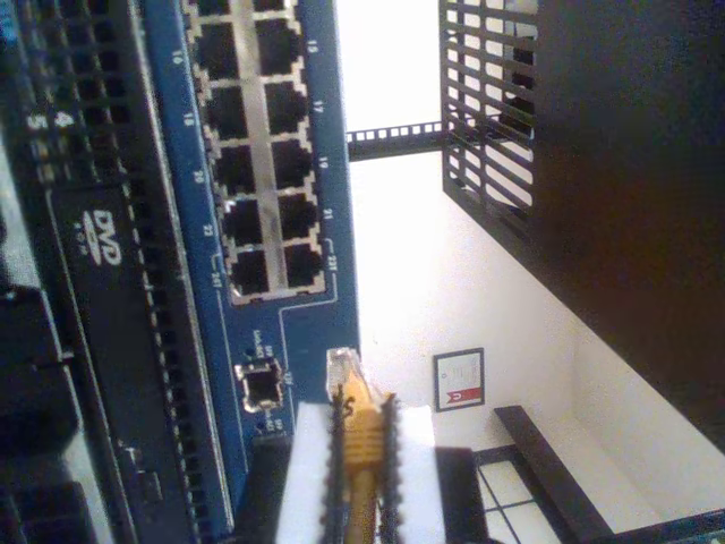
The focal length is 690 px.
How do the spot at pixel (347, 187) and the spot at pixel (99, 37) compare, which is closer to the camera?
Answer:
spot at pixel (99, 37)
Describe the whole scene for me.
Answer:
A gripper with dark ridged fingers holds a yellow cable next to a blue panel with two rows of network ports. A black computer with a disc drive is on the left, and the background shows pale walls and dark furniture. The view appears turned on its side.
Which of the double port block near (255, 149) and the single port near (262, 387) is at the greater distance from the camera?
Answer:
single port
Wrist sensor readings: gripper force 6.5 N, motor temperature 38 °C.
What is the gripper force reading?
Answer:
6.5 N
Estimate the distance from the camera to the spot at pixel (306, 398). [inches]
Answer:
8.0
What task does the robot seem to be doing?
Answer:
Plugging in a network cable
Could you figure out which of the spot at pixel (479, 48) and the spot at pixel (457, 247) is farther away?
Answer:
spot at pixel (457, 247)
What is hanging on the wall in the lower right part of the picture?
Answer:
It is a dark-framed document that looks like a certificate.
